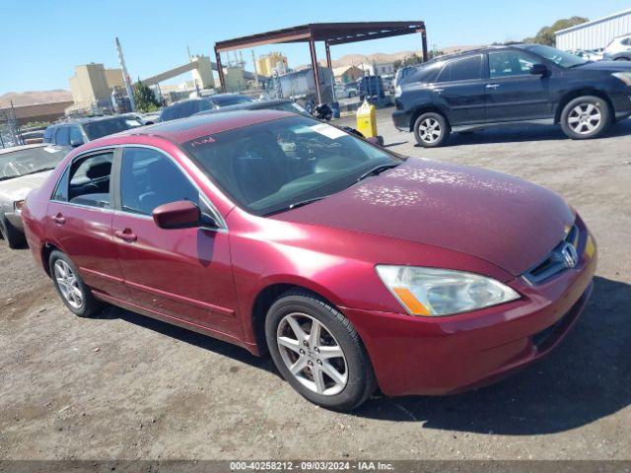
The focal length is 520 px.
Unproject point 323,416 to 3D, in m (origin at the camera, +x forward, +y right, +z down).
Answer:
(2.92, 0.05, 1.00)

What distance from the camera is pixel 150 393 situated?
3.44m

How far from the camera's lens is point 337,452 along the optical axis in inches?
103

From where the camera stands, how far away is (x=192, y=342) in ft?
13.3

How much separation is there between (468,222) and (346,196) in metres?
0.77

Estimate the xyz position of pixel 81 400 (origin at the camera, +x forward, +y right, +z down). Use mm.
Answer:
(3494, -1560, 1094)

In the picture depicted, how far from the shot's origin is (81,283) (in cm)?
460

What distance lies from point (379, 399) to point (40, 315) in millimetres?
3732

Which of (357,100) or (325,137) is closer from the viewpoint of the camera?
(325,137)

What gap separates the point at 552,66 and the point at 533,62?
1.06ft

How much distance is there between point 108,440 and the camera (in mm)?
3020

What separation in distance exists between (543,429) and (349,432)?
0.95m

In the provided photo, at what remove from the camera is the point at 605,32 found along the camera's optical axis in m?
44.1

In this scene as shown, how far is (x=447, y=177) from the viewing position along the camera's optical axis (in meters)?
3.53

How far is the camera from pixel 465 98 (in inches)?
387

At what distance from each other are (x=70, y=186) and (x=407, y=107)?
7486 mm

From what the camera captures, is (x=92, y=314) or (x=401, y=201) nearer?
(x=401, y=201)

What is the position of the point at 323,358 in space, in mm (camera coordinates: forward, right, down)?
(2822, 45, 655)

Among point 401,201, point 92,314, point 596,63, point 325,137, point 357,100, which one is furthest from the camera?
point 357,100

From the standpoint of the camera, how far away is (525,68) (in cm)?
920

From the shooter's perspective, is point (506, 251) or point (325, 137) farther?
point (325, 137)

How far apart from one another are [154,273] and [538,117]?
7937 millimetres

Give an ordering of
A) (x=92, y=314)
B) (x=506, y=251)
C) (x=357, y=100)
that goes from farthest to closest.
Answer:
1. (x=357, y=100)
2. (x=92, y=314)
3. (x=506, y=251)
